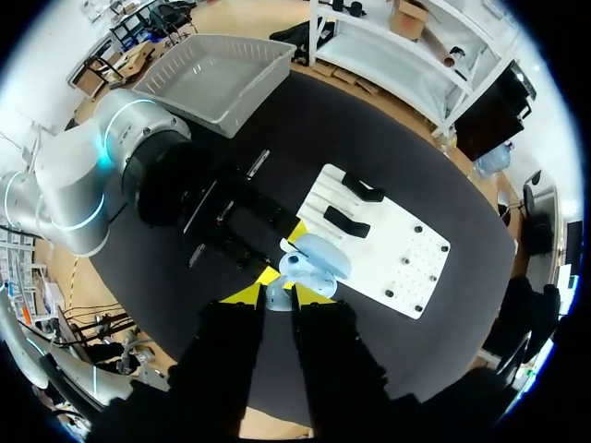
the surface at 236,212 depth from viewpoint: 310 millimeters
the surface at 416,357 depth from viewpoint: 249 millimeters
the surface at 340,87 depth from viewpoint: 1182 millimeters
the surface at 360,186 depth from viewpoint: 282 millimeters
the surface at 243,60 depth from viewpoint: 369 millimeters
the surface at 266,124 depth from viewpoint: 336 millimeters
